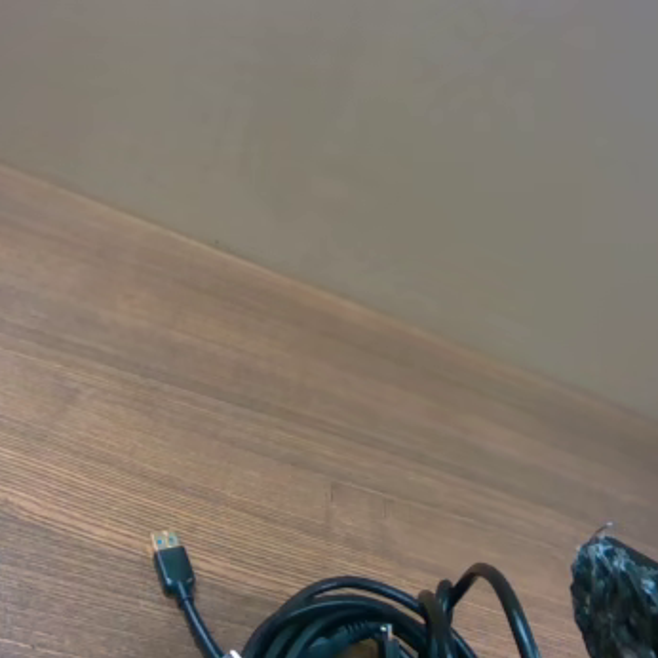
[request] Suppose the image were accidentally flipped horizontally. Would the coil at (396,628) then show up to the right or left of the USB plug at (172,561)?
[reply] left
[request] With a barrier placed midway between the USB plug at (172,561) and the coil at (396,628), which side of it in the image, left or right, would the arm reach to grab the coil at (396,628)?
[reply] right
